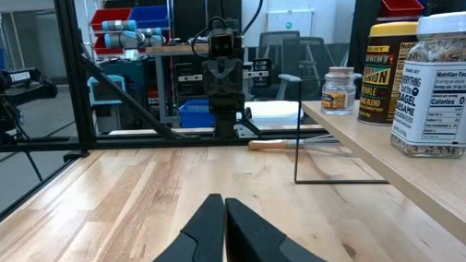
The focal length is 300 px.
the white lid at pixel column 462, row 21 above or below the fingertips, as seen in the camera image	above
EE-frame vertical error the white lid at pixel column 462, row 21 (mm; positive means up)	72
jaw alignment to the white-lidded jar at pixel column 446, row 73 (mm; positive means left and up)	-173, 38
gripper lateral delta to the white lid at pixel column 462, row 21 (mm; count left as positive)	-174
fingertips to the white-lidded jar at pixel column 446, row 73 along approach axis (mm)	131
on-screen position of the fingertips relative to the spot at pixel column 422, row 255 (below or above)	above
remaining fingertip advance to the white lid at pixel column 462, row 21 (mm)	130
